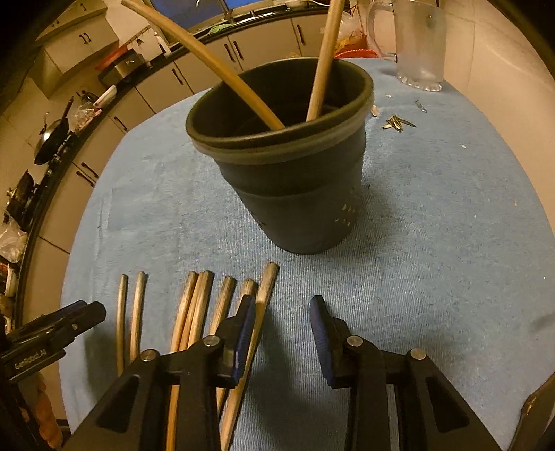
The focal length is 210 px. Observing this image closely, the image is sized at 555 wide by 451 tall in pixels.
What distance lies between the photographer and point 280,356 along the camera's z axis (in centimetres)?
11.9

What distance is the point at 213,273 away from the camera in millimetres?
152

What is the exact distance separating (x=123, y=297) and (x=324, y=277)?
19.0 cm

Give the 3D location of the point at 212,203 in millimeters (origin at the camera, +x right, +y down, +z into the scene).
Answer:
(-61, -37, 181)

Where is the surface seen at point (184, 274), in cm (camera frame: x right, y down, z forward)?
(-7.8, 2.4, 15.9)

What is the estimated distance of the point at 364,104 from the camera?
0.055m

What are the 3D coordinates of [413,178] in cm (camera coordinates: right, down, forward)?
(10.9, -5.5, 14.4)

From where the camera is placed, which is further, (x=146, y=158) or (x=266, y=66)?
(x=146, y=158)

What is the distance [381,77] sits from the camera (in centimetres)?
21.9

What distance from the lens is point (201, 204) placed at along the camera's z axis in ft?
0.606

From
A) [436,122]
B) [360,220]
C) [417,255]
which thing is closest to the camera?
[417,255]

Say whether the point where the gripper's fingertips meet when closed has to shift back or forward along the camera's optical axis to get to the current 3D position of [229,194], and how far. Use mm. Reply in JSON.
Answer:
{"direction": "forward", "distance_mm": 52}

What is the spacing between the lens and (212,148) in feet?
0.215

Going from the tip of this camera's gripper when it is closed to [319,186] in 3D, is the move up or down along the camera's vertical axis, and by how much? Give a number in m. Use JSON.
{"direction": "up", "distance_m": 0.059}

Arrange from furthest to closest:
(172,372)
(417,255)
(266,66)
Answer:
(417,255) > (266,66) > (172,372)

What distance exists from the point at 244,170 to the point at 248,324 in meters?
0.069

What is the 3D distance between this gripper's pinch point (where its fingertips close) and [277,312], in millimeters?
7

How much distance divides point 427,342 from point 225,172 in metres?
0.144

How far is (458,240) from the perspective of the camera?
11.6cm

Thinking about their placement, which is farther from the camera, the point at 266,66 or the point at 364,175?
the point at 364,175

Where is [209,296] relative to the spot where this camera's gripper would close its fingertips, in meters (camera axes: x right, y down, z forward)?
(-0.053, 0.001, 0.017)

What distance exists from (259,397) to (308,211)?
0.116m

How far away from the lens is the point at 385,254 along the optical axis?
0.420ft

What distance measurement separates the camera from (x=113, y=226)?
0.219 meters

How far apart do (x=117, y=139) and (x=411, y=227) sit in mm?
1391

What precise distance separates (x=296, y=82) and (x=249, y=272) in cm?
12.5

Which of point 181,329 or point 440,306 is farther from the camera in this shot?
point 181,329
